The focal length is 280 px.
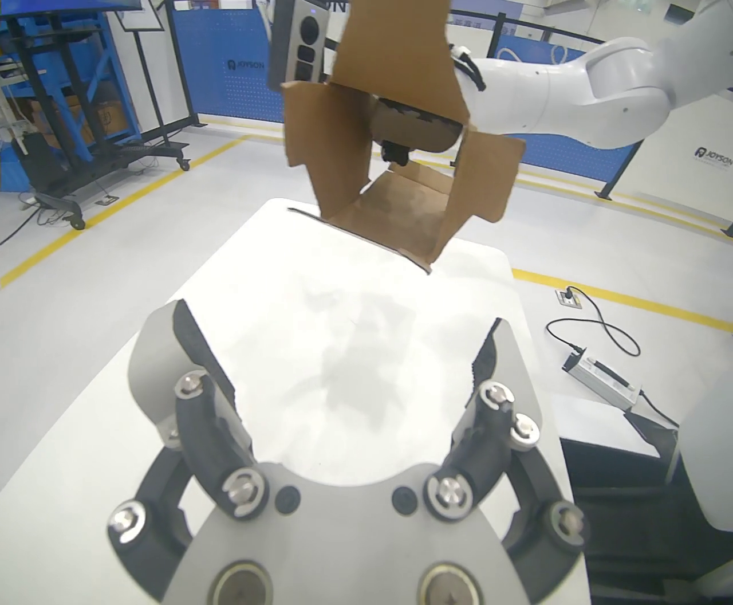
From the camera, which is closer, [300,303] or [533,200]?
[300,303]

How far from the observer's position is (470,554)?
0.05 meters

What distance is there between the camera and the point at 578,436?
23.14 inches

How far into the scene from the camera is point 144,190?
1921 mm

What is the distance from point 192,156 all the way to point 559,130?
2.93m

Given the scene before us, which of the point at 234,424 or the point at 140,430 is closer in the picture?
the point at 234,424

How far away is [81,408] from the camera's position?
30.0cm

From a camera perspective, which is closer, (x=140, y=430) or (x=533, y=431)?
(x=533, y=431)

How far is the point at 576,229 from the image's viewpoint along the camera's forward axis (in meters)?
2.04

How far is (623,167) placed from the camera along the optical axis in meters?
2.36

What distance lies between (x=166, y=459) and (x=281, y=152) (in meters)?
3.04

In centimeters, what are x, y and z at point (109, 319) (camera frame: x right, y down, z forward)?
(-103.4, 5.2, 113.0)

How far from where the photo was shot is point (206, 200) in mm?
1879

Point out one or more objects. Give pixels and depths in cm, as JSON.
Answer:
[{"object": "carton", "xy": [395, 213], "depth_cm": 22.3}]

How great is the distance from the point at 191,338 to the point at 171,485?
0.04 meters

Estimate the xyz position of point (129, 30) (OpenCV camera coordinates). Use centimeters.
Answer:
(-151.8, -190.3, 164.6)

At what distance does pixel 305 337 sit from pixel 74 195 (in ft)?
8.25

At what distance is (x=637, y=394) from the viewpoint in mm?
1006
